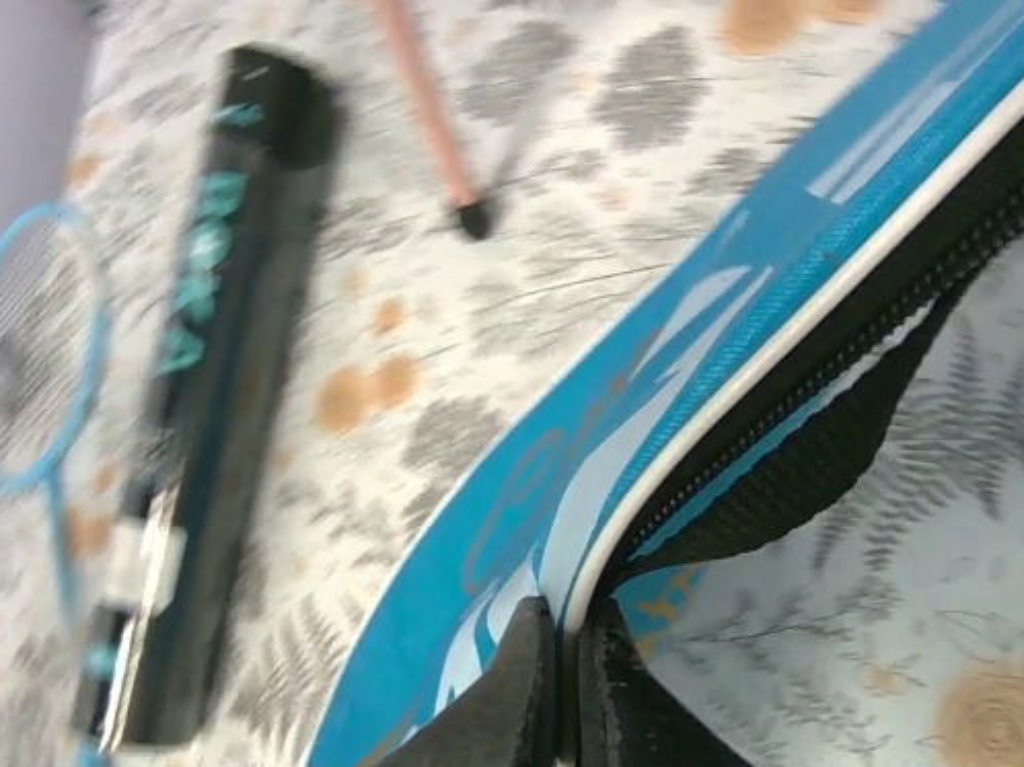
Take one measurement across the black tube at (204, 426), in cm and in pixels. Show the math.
Actual span: about 38.6 cm
Endpoints: (132, 743), (289, 60)
Apparent span = sqrt((289 - 132)^2 + (743 - 60)^2) = 701 px
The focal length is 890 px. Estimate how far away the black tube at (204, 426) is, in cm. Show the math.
Depth = focal length * actual span / apparent span = 890 * 38.6 / 701 = 49.0 cm
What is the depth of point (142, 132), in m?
0.664
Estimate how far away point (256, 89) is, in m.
0.489
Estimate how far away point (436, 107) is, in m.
0.382
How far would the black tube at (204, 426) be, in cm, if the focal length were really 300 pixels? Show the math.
Depth = focal length * actual span / apparent span = 300 * 38.6 / 701 = 16.5 cm
